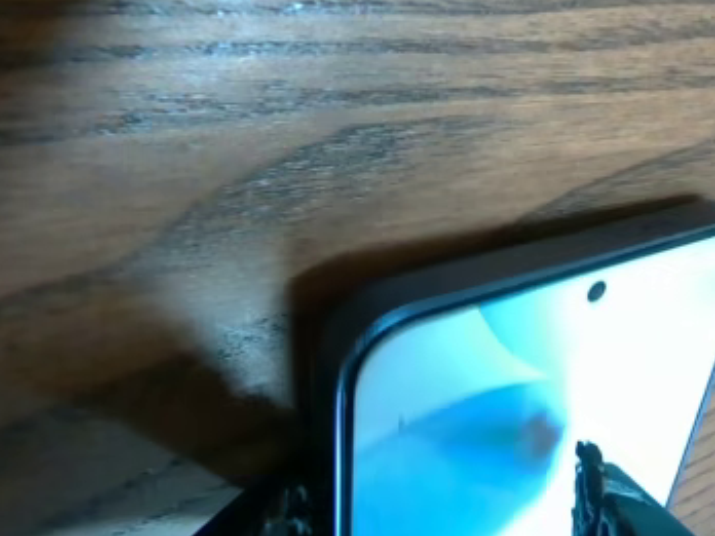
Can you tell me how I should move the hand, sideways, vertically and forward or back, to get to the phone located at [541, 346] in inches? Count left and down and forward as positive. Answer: -0.5, -0.8, 0.2
